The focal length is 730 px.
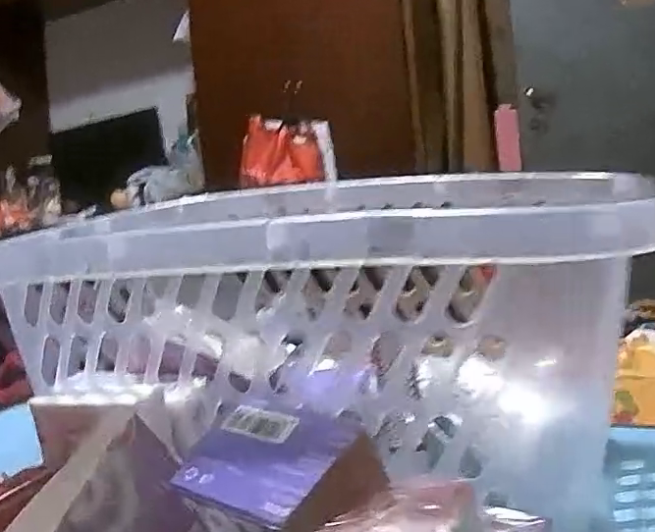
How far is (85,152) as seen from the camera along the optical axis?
310.2 cm

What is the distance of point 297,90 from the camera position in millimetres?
2478

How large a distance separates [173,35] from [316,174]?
118.5 centimetres

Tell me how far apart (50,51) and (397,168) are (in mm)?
2033

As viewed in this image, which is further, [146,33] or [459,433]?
[146,33]

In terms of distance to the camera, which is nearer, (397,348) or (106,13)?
(397,348)

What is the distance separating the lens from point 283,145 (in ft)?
8.097

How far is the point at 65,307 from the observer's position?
0.277 meters

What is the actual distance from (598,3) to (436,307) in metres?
2.576

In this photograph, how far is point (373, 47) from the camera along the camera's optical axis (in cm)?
237.2

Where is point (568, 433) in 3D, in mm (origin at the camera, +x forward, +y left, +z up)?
(222, -77, -53)

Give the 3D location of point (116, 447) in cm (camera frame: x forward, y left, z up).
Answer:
(22.5, 6.9, -5.6)

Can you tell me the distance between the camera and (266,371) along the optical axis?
246 millimetres

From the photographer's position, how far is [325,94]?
2.449m

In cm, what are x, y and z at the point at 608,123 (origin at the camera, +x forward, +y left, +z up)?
(248.4, -99.3, 54.6)

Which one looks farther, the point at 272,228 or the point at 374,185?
the point at 374,185

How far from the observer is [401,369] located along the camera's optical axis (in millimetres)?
226

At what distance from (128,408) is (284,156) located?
2261mm

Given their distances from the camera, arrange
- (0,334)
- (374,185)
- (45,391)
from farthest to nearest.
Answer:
(0,334), (374,185), (45,391)

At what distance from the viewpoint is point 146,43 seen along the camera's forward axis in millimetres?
3183

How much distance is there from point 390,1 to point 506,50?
52.0 cm

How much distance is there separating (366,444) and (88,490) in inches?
3.56

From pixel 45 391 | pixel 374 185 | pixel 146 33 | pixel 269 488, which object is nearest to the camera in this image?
pixel 269 488
